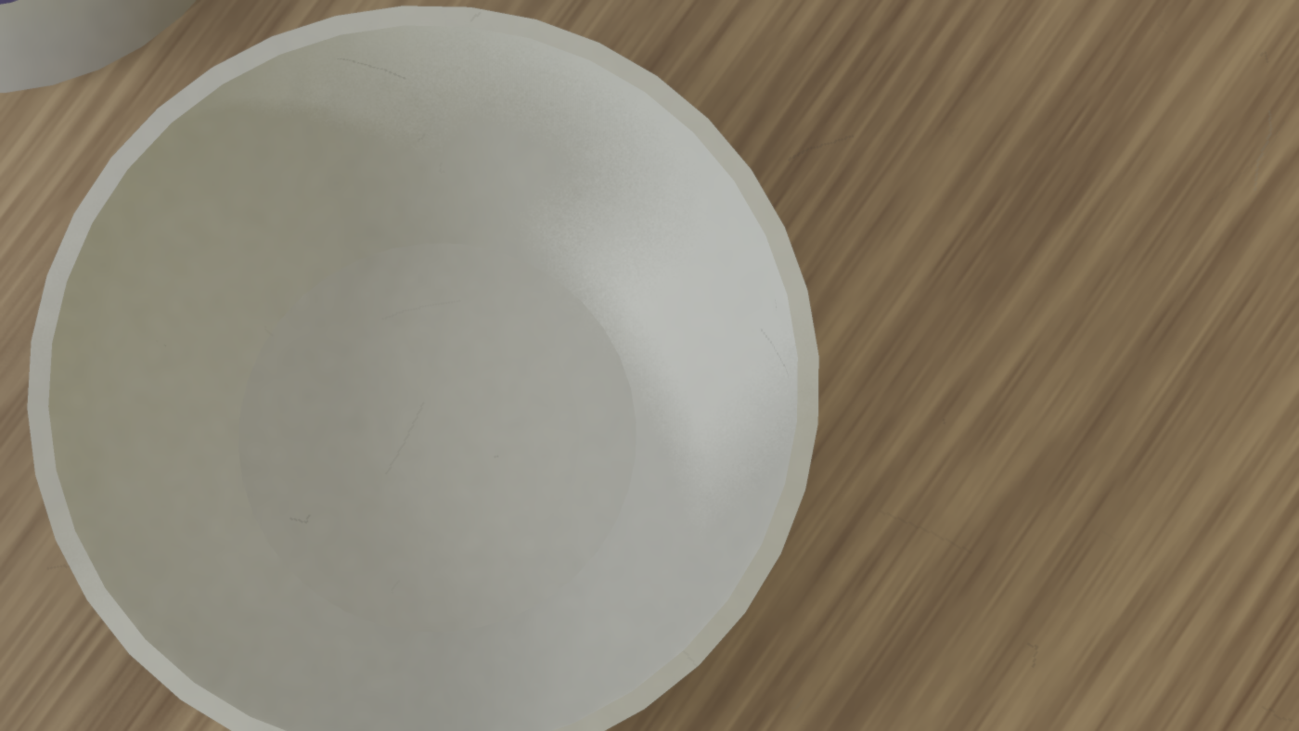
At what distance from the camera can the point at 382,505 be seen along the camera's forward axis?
22.42 inches

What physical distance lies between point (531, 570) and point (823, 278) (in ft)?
0.212

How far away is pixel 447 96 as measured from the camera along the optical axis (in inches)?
22.24

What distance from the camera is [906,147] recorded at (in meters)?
0.587

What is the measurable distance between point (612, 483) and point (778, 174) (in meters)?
0.056

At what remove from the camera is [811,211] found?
58.4cm

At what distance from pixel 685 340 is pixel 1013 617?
0.213 feet

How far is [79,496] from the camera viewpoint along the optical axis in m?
0.541

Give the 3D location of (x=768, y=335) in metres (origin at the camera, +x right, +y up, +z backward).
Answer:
(0.017, 0.004, -0.550)

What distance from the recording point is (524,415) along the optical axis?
1.879 feet

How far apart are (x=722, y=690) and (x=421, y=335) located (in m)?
0.071

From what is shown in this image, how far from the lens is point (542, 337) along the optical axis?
575 mm

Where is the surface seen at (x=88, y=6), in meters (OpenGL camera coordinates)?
(-0.084, 0.054, -0.563)

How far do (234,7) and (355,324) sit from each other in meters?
0.056

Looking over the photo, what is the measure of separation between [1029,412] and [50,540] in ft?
0.494

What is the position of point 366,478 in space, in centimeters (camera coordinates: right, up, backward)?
(-4.3, -1.7, -57.0)

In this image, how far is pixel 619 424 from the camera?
57.2 centimetres

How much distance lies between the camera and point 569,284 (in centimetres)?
57.6
